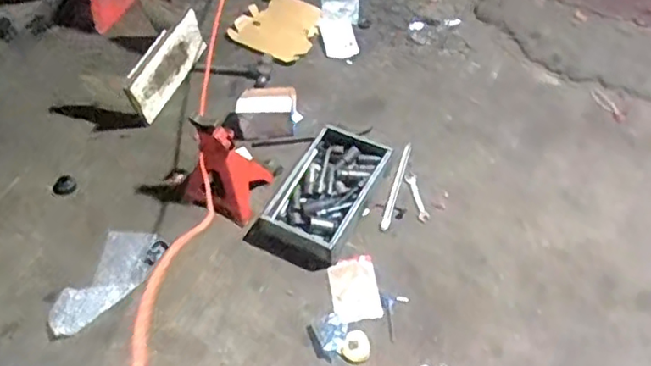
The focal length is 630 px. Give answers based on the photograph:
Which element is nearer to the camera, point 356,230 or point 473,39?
point 356,230

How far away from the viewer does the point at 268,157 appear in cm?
171.0

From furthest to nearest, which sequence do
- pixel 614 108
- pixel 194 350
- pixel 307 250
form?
1. pixel 614 108
2. pixel 307 250
3. pixel 194 350

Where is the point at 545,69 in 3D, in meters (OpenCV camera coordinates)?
(0.621, -0.322, 1.768)

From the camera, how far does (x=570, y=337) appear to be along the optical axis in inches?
58.40

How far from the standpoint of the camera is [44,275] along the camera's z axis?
146.9cm

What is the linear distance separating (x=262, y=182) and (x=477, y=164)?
0.573 meters

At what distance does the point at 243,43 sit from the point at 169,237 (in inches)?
24.48

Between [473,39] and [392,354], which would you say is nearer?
[392,354]

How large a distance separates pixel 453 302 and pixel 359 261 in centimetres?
25.3

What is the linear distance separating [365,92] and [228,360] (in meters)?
0.886

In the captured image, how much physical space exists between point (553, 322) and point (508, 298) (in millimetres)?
118

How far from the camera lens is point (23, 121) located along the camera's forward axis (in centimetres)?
157.9

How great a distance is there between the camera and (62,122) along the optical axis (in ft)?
5.176

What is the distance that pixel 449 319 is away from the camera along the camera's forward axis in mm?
1519

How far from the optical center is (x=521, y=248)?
158.6 centimetres

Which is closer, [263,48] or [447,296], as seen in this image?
[447,296]

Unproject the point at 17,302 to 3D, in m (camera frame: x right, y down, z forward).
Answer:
(-0.700, 0.271, 1.422)

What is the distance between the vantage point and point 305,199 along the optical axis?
157.7 cm

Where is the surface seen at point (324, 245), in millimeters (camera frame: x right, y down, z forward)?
(-3, 150, 1511)

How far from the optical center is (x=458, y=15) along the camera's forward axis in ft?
6.315

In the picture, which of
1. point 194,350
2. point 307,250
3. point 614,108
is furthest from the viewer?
point 614,108

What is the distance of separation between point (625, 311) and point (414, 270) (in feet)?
1.651
